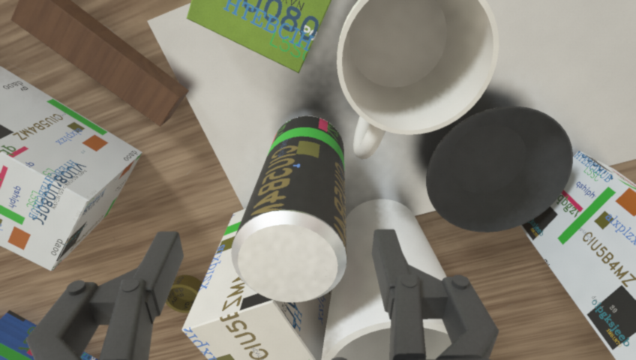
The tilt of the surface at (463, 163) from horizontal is 0°.
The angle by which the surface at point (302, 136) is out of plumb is 0°.
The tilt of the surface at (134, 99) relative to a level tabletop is 0°.
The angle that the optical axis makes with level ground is 62°.
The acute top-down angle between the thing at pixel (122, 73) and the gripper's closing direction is 40°.
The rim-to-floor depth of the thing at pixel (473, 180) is 0.023 meters.
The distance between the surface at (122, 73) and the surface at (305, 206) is 0.168 meters.
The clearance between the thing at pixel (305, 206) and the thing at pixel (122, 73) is 0.068 meters.
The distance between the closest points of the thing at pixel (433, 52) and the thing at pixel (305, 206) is 0.010 meters.
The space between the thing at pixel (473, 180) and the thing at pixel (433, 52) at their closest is 0.027 meters.
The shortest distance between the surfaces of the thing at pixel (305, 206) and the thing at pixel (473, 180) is 0.057 meters.
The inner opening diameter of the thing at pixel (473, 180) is 0.094 meters.
